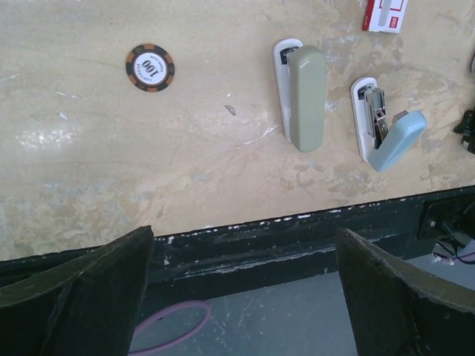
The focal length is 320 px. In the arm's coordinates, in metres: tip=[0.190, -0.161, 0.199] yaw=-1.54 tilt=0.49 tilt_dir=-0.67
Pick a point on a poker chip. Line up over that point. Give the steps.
Poker chip: at (151, 70)
Where the gripper would land: (187, 120)
Error right in the image ~ -0.028 m
Error up in the image ~ 0.048 m
Image right, in the arm's axes = (cos(yaw), sin(yaw)) = (cos(-1.54), sin(-1.54)) = (0.031, -1.000)
Image up, in the arm's axes = (-sin(yaw), cos(yaw)) = (1.000, 0.031)
Move = error right * image right + error up * image up = -0.028 * (0.031, -1.000) + 0.048 * (1.000, 0.031) = (0.047, 0.029) m
Target = tip + move = (0.190, -0.161) + (0.047, 0.029) = (0.237, -0.132) m
Length of the move = sqrt(0.047**2 + 0.029**2) = 0.055 m
Already lined up (within 0.02 m)? 0.055 >= 0.02, so no
